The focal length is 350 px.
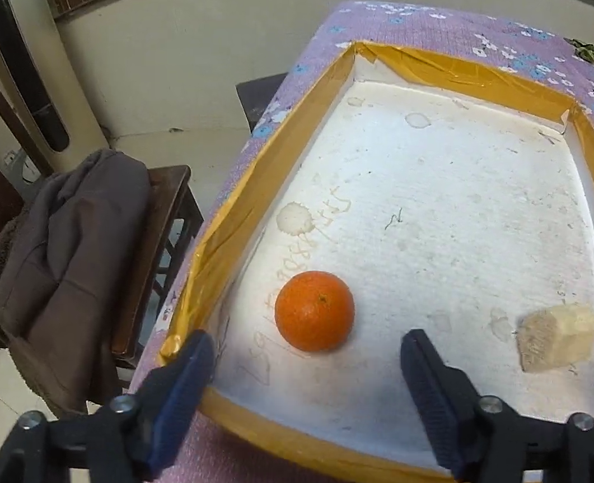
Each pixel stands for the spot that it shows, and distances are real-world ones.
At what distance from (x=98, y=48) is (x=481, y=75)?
1759mm

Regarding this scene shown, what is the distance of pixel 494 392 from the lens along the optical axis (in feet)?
0.43

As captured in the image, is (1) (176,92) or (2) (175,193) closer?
(2) (175,193)

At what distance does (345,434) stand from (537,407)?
0.10 metres

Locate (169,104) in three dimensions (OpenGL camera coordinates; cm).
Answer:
(-64.6, 69.3, -156.5)

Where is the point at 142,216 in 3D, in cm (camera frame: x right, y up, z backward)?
(-29.1, 4.8, -60.1)

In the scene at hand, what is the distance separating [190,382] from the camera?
93mm

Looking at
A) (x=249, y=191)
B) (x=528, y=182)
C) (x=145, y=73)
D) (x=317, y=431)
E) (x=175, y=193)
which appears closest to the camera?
(x=317, y=431)

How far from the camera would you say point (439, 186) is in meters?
0.21

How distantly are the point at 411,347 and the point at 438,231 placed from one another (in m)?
0.11

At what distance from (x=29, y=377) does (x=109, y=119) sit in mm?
1691

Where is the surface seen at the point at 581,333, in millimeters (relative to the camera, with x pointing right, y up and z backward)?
(130, -42, -113)

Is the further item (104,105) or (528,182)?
(104,105)

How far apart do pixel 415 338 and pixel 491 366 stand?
0.229 ft

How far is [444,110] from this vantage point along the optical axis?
0.889ft

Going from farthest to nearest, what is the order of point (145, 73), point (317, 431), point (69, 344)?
point (145, 73), point (69, 344), point (317, 431)

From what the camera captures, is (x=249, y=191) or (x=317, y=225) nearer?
(x=249, y=191)

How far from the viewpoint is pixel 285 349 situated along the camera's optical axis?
6.04 inches

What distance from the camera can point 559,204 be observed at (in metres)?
0.20

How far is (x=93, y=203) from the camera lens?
0.55 meters

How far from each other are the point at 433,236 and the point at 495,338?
69mm

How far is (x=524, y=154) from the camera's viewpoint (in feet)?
0.76

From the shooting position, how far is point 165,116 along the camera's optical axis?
5.361 feet
